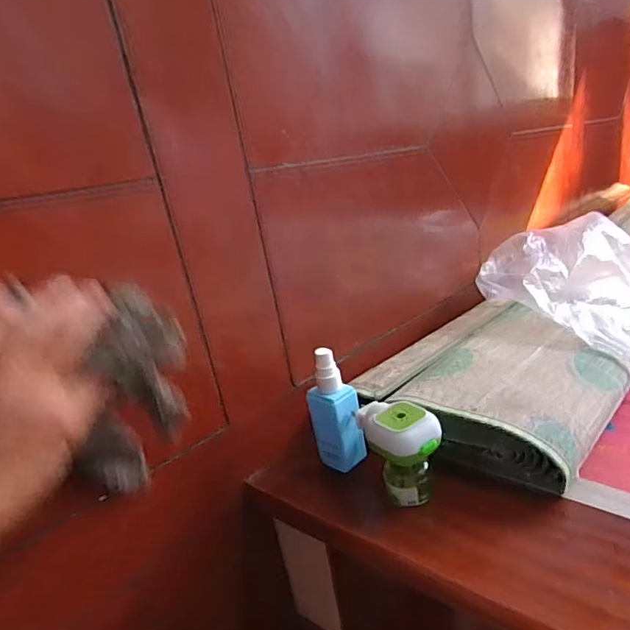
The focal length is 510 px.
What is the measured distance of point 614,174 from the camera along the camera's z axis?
1.271 metres

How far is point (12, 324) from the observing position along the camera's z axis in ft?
1.123

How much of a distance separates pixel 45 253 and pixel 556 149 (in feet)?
2.912

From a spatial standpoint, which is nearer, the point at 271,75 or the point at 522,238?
the point at 271,75

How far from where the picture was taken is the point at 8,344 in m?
0.337

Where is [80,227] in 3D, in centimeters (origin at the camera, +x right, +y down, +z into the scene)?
(-15.1, -5.5, 39.8)

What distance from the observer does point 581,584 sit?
1.039ft

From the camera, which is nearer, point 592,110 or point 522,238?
point 522,238

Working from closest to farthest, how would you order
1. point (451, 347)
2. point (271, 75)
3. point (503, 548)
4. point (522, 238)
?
point (503, 548) → point (271, 75) → point (451, 347) → point (522, 238)

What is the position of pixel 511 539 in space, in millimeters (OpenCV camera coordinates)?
(158, 180, 371)

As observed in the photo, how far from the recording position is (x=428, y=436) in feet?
1.317

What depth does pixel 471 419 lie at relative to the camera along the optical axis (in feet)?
1.430

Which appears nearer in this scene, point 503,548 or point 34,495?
point 34,495

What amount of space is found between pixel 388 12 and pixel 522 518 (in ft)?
1.759

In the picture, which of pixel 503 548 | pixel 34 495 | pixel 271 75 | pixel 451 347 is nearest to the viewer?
pixel 34 495

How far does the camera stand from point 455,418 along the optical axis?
44.4 cm

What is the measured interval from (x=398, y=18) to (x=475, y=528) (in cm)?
54.3

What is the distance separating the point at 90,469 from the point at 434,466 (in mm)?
280

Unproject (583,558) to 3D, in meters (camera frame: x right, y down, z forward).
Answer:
(0.202, 0.183, 0.337)

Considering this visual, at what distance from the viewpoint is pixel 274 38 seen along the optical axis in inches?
19.36

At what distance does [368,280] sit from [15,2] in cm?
37.7

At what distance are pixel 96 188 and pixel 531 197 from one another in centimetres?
74.8

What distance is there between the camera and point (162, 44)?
16.64 inches
